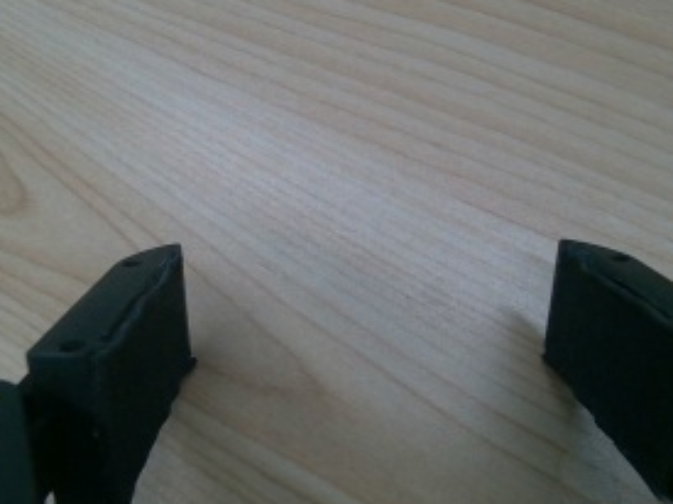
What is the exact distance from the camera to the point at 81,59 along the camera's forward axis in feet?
0.47

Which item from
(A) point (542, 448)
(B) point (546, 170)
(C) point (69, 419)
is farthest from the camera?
(B) point (546, 170)

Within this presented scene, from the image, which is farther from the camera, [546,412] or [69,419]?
[546,412]

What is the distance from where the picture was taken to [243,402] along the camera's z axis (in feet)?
0.33

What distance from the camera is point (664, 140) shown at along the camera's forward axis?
13.2cm

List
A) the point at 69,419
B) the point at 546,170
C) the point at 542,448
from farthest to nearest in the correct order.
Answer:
the point at 546,170 > the point at 542,448 > the point at 69,419

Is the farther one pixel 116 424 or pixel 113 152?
pixel 113 152

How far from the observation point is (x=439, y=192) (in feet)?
0.41

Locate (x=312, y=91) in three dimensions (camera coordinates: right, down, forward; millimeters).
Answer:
(-6, -42, 138)

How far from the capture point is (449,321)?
0.11 meters

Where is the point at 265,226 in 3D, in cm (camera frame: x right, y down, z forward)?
(-1.6, -0.6, 11.8)

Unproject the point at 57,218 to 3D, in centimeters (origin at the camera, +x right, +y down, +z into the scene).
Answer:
(-6.3, -0.7, 11.8)

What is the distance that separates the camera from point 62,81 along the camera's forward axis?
138mm

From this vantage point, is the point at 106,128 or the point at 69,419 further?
the point at 106,128

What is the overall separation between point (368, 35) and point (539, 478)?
0.385 feet

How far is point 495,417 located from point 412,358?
0.02 m

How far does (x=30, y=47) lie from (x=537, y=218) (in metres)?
0.14

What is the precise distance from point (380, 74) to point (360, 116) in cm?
1.6

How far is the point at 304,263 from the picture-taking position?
4.48 inches

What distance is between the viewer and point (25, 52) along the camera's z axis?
0.14 meters

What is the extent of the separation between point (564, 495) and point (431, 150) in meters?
0.08

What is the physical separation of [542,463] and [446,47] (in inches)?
4.22

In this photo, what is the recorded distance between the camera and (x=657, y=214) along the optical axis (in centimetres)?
12.2
